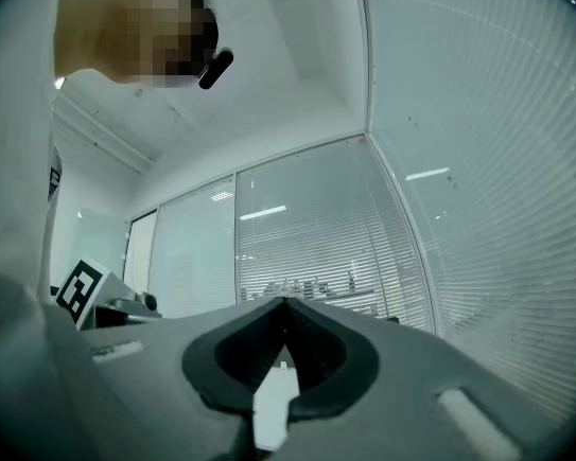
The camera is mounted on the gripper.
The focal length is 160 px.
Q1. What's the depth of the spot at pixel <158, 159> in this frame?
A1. Roughly 220.9 cm from the viewpoint.

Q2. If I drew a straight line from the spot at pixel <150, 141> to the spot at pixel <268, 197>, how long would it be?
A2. ~255.3 cm

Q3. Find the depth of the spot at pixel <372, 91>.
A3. 74.5 cm or so.

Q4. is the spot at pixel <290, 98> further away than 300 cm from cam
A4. no

